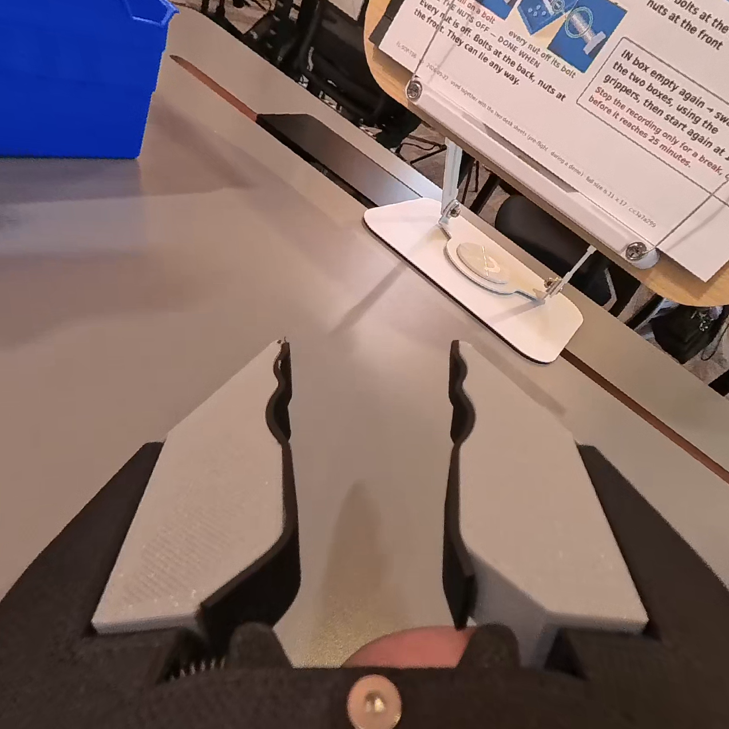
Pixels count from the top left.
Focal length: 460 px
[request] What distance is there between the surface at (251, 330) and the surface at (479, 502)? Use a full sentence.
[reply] The actual distance between the surface at (251, 330) and the surface at (479, 502) is close to 0.226 meters.
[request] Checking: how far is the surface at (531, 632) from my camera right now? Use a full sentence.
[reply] The camera depth at the surface at (531, 632) is 0.062 meters.
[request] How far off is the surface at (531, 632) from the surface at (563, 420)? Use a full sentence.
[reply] Measured point to point, the surface at (563, 420) and the surface at (531, 632) are 0.319 meters apart.
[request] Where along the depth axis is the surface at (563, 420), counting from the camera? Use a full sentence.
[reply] From the viewpoint of this photo, the surface at (563, 420) is 0.352 meters away.
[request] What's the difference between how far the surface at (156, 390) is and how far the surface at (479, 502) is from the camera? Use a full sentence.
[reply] Along the optical axis, the surface at (156, 390) is offset behind the surface at (479, 502) by 0.148 meters.
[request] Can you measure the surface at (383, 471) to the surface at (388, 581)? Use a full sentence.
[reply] In the real scene, the surface at (383, 471) and the surface at (388, 581) are separated by 0.059 meters, point to point.
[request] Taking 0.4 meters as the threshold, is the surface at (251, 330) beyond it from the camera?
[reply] no
